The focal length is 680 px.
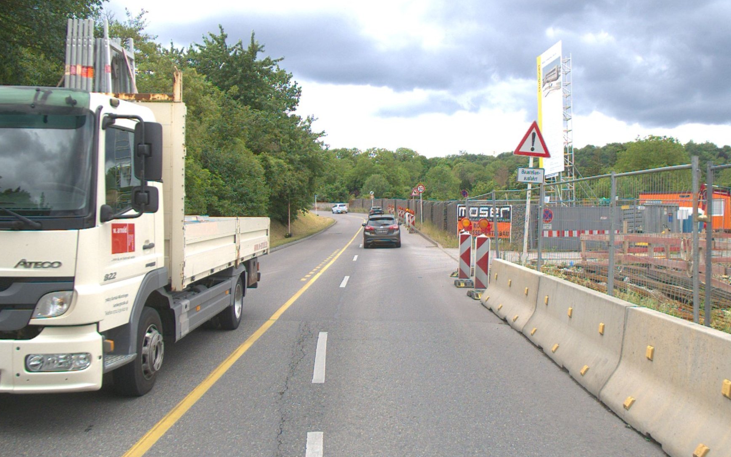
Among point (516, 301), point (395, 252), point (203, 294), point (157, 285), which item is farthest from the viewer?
point (395, 252)

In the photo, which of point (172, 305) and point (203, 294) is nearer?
point (172, 305)

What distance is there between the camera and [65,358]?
5275mm

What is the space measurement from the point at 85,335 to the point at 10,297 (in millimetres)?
614

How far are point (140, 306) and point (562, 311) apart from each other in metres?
5.04

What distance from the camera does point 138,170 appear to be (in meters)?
6.53

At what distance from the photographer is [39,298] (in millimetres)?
5237

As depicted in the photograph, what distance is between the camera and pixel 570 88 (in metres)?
29.7

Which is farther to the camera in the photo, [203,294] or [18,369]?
[203,294]

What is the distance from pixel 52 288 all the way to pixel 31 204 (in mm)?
1606

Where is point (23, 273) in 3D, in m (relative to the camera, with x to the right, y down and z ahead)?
(-2.59, 0.32, 5.17)

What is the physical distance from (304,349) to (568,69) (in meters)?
26.0

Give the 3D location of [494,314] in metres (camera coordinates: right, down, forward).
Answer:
(2.17, 1.37, 11.35)

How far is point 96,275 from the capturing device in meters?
5.23

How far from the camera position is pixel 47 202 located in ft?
21.5

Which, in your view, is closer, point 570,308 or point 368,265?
point 570,308

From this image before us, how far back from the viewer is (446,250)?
94.4 feet

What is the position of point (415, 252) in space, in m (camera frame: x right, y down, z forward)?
(2.11, 0.95, 28.35)

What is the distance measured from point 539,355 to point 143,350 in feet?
14.9

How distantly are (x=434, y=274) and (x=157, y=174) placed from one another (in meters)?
13.8

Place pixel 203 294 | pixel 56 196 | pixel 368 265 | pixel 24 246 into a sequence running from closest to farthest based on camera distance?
pixel 24 246 → pixel 56 196 → pixel 203 294 → pixel 368 265

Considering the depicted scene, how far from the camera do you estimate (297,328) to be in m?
9.73

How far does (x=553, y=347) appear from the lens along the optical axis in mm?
7950
